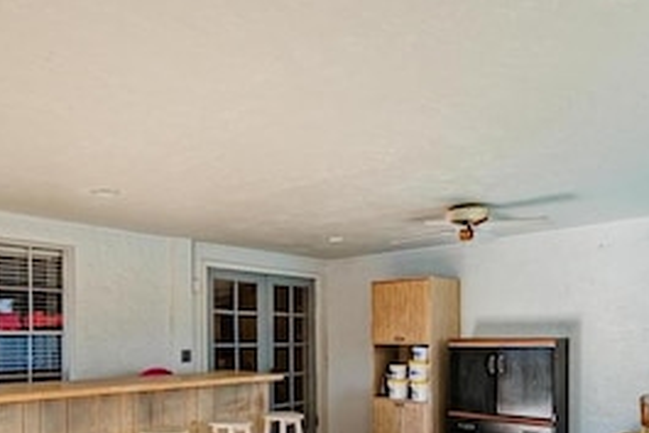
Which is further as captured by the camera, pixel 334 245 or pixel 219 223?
pixel 334 245

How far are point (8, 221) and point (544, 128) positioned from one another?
3566mm

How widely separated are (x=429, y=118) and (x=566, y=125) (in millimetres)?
664

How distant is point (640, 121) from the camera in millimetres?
2948

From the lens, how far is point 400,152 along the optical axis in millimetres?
3169

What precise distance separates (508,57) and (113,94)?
1.41m

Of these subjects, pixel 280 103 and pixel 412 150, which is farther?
pixel 412 150

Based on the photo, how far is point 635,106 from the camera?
109 inches

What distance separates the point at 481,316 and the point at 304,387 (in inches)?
83.7

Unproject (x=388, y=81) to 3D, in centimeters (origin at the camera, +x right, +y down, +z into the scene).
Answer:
(19, -46, 232)

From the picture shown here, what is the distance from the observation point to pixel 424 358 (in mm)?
5589

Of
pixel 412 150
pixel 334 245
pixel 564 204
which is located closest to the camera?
pixel 412 150

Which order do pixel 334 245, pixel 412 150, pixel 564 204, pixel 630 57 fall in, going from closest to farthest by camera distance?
pixel 630 57, pixel 412 150, pixel 564 204, pixel 334 245

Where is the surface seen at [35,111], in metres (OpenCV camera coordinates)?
(-1.23, -0.43, 2.25)

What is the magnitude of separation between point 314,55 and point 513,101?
962 mm

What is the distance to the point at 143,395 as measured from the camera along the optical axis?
3.73 meters

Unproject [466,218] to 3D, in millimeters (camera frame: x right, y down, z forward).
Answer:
(951, 91, 4437)

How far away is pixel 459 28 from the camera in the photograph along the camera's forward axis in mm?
1982

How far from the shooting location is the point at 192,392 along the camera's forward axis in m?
4.10

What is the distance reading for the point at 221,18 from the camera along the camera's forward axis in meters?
1.76

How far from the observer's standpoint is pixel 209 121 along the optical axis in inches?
99.4

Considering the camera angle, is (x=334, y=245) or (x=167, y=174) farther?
(x=334, y=245)

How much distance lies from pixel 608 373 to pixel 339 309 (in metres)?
2.81
